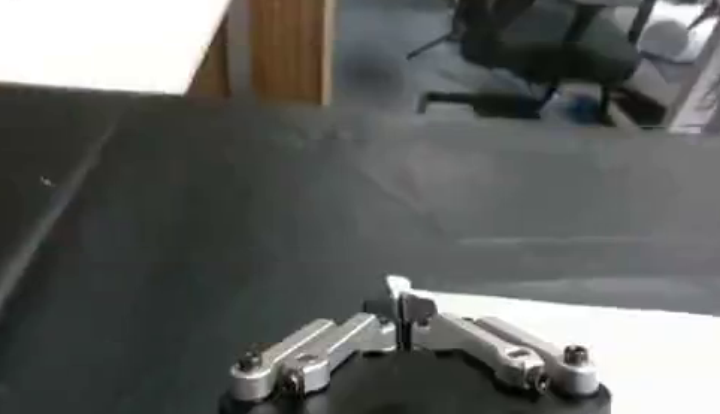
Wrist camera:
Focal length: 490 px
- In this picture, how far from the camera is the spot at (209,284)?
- 10.8 in
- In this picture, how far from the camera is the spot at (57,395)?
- 8.8 in
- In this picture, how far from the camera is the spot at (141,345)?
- 9.6 in
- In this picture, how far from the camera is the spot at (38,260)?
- 10.9 in
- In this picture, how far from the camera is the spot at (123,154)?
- 13.7 in
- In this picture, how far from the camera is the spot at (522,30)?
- 54.3 in
